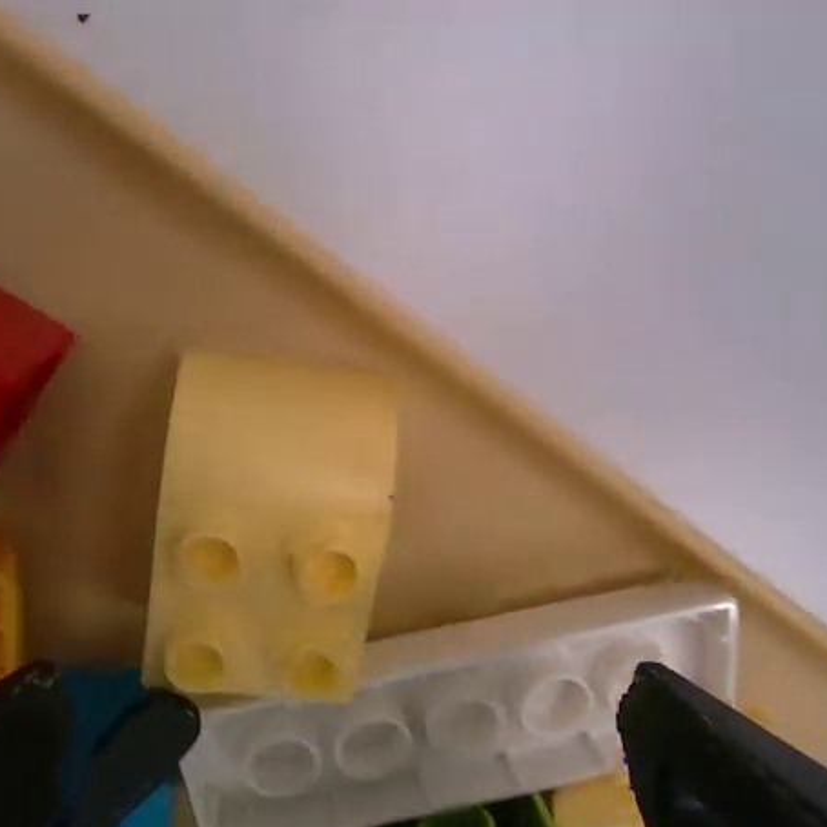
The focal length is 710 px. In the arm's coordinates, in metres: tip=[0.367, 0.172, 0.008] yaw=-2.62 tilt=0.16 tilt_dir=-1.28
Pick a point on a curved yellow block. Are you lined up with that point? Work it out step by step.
Curved yellow block: at (272, 530)
Where the gripper would land: (340, 657)
Offset right in the image ≈ -0.009 m
Offset up in the image ≈ 0.021 m
Image right, in the arm's axes = (cos(yaw), sin(yaw)) = (cos(-2.62), sin(-2.62)) = (-0.867, -0.498)
Image up, in the arm's axes = (-sin(yaw), cos(yaw)) = (0.498, -0.867)
Move = offset right · image right + offset up · image up = -0.009 · (-0.867, -0.498) + 0.021 · (0.498, -0.867) = (0.018, -0.014) m
New position = tip + move = (0.367, 0.172) + (0.018, -0.014) = (0.385, 0.158) m
Length of the move = √(0.018² + (-0.014)²) = 0.023 m
Lined up (within 0.02 m)? 0.023 ≥ 0.02, so no
